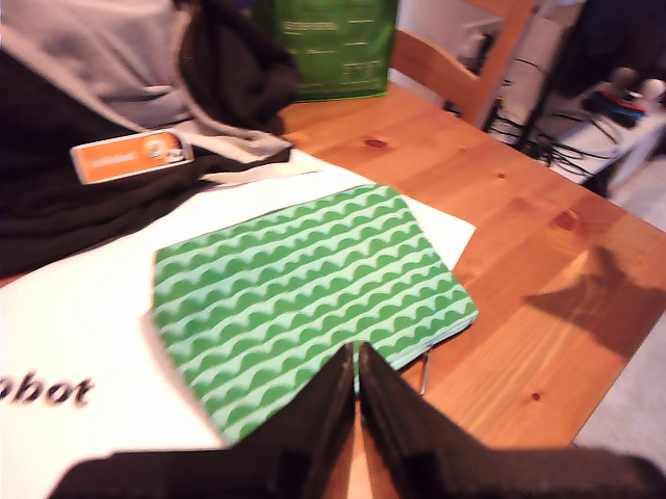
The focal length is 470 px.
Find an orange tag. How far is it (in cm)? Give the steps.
Position in the image: (130, 155)
Edges: (127, 135), (135, 175)
Span in pixels = sqrt((135 - 127)^2 + (175 - 135)^2) = 41 px
Actual span ≈ 3.8 cm
Depth = focal length * actual span / span in pixels = 470 * 3.8 / 41 = 43.6 cm
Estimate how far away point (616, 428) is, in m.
1.200
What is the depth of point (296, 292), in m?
0.336
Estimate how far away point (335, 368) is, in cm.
11.3
